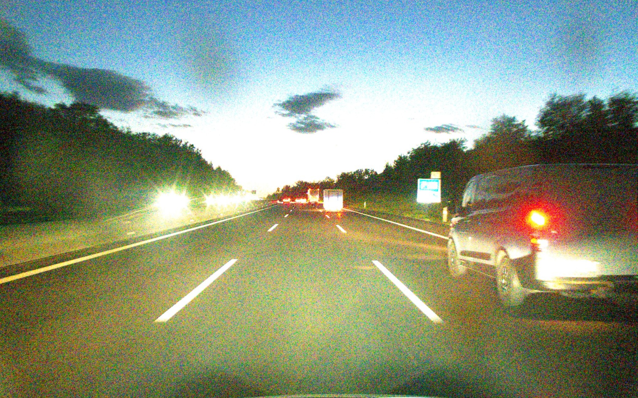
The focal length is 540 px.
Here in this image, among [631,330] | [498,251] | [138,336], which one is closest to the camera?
[138,336]

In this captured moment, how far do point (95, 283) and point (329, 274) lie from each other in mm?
4355

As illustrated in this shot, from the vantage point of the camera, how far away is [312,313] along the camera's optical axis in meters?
7.15

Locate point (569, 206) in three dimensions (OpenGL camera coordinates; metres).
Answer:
(2.82, -0.12, -6.16)

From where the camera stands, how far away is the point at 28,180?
183 ft

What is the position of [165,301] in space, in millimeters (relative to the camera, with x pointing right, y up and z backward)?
(-2318, -1482, -7865)

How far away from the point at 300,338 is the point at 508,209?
3941 millimetres

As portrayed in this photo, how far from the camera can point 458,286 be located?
9561mm

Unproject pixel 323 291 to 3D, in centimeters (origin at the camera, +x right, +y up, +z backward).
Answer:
(-1, -150, -879)

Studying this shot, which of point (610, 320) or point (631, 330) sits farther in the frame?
point (610, 320)

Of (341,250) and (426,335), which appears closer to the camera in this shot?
(426,335)

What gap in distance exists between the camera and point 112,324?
6395mm

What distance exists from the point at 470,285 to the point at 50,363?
23.1 ft

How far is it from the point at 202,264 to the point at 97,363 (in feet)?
23.7

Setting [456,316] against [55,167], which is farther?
[55,167]

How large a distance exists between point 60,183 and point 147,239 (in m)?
52.3

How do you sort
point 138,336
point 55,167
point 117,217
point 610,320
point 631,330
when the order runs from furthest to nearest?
point 55,167 → point 117,217 → point 610,320 → point 631,330 → point 138,336

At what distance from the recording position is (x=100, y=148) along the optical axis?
258 ft

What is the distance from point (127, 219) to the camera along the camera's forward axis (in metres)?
20.1

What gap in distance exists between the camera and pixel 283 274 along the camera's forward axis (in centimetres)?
1068

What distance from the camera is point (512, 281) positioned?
7.88m

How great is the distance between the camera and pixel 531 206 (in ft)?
23.8

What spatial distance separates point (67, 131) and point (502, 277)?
72912 millimetres
